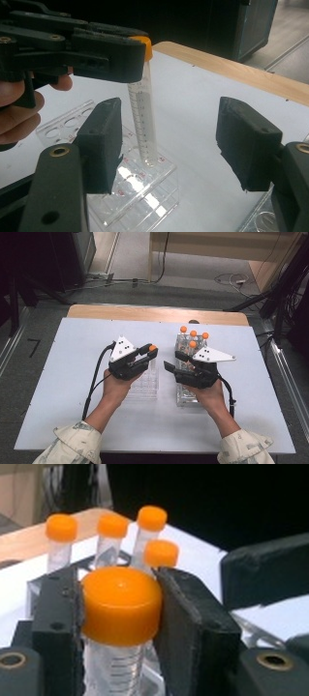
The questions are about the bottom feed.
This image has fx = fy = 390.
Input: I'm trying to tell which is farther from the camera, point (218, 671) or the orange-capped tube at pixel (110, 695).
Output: the orange-capped tube at pixel (110, 695)
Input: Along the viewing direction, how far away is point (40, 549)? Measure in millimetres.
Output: ~516 millimetres
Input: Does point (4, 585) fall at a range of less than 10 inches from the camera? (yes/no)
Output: no
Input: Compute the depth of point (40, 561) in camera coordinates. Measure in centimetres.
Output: ~45.1 centimetres
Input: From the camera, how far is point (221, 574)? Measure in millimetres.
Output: ~160 millimetres
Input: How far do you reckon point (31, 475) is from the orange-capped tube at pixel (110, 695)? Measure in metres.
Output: ~1.794 metres
